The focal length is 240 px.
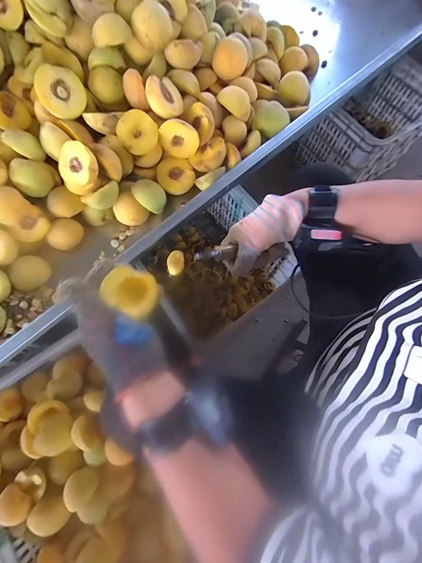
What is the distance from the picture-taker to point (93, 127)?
424 millimetres

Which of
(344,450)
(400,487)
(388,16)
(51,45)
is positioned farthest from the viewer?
(388,16)

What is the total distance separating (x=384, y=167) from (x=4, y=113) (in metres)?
1.126

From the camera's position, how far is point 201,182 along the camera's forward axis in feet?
1.501

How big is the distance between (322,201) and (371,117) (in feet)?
2.924

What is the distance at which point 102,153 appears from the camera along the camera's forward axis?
407 mm

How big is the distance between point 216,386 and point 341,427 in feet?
0.642

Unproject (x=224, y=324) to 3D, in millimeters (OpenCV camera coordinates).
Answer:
(43, 137, 761)

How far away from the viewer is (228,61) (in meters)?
0.471

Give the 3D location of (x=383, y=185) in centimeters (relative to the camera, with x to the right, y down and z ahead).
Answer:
(22.8, -12.6, 31.9)

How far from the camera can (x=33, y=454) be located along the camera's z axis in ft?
1.542

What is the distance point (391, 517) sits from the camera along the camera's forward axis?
6.35 inches

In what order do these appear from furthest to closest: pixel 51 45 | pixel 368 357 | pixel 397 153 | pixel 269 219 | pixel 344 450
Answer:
pixel 397 153
pixel 51 45
pixel 269 219
pixel 368 357
pixel 344 450

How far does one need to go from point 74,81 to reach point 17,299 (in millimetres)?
381

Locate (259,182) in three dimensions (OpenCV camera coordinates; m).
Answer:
(0.225, -0.456, 1.115)

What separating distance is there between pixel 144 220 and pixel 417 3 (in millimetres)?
921

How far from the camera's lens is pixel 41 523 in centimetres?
45.6

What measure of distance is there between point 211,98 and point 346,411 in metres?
0.534

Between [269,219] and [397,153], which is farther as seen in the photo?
[397,153]

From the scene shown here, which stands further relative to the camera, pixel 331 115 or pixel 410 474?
pixel 331 115

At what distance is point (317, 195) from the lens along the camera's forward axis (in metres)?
0.335

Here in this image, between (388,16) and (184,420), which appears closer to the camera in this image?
(184,420)

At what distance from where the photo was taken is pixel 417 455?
17.4 centimetres
